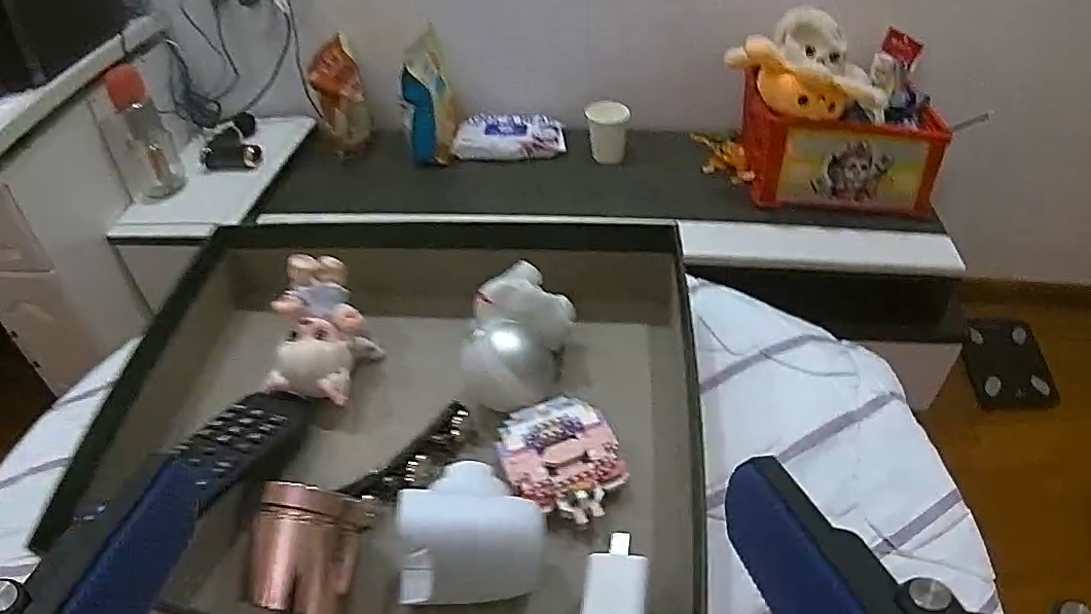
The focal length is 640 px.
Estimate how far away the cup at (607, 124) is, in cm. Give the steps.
True size ≈ 11.0 cm
Edge pixels: (607, 100), (607, 164)
Size in pixels = 164 - 100 = 64 px
Depth = focal length · true size / size in pixels = 640 · 11.0 / 64 = 110.0 cm
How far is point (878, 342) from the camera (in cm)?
83.3
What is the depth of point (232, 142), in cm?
114.2
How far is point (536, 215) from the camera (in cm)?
96.6
